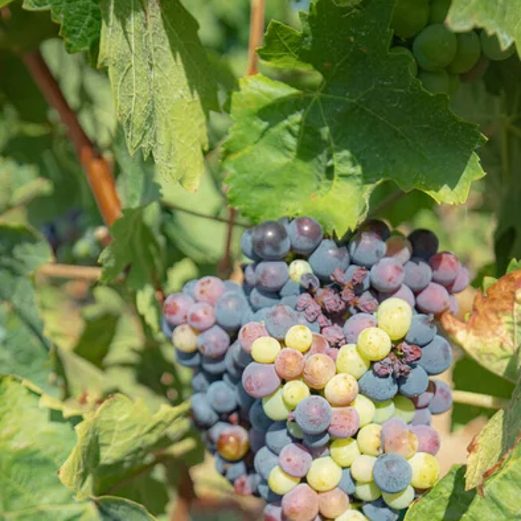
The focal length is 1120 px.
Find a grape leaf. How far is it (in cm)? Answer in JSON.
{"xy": [341, 123], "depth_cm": 47.0}
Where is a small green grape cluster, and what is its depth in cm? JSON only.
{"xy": [439, 42], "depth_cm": 46.0}
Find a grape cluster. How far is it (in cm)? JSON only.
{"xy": [320, 386], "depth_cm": 46.0}
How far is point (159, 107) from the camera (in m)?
0.466
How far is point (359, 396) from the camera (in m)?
0.465
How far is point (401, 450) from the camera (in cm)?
45.9
